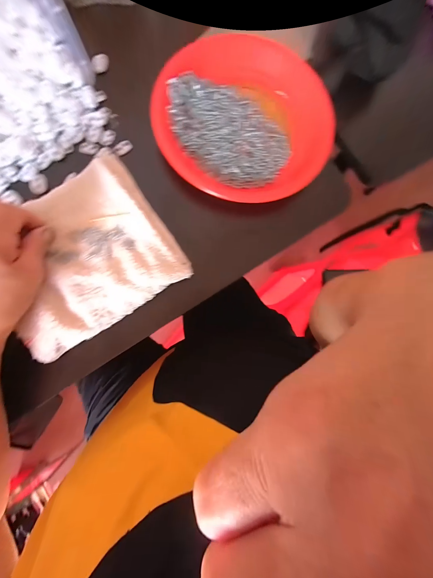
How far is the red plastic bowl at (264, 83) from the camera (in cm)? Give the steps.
Edges: (149, 119), (335, 119)
Actual span ≈ 25.2 cm
Apparent span = 335 − 149 = 186 px
Focal length ≈ 230 px
Distance = focal length × actual span / apparent span = 230 × 25.2 / 186 = 31.2 cm
